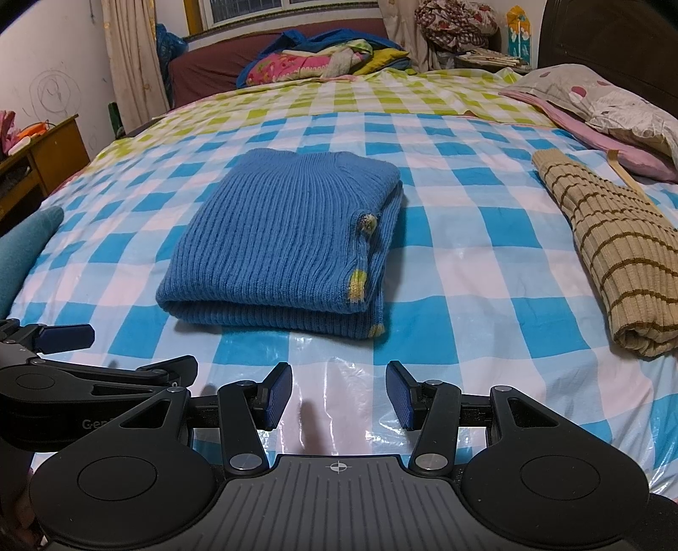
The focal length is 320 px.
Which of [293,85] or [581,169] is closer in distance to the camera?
[581,169]

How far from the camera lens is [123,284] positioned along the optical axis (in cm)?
27.0

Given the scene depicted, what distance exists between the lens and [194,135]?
63.8 cm

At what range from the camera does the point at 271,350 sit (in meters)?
0.204

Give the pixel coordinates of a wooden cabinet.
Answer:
[38, 157]

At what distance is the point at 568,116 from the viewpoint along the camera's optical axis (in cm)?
53.5

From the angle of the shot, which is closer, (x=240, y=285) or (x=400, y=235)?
(x=240, y=285)

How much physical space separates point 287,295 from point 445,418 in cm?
13.5

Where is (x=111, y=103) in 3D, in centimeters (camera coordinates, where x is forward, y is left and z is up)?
(164.8, 179.3, 148.5)

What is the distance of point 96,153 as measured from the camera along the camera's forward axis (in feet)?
5.451

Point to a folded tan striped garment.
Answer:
(615, 259)

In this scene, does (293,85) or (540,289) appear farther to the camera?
(293,85)

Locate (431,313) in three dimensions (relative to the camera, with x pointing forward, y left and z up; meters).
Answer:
(0.214, -0.064, -0.014)

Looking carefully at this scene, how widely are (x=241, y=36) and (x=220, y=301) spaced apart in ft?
7.673

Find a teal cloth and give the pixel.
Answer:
[21, 250]

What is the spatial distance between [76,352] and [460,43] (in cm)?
211.5

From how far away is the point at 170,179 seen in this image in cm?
44.5

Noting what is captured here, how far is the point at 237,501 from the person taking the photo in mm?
45

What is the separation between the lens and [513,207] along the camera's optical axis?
284mm

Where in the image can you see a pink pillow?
[640, 157]

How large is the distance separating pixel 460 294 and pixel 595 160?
454 mm
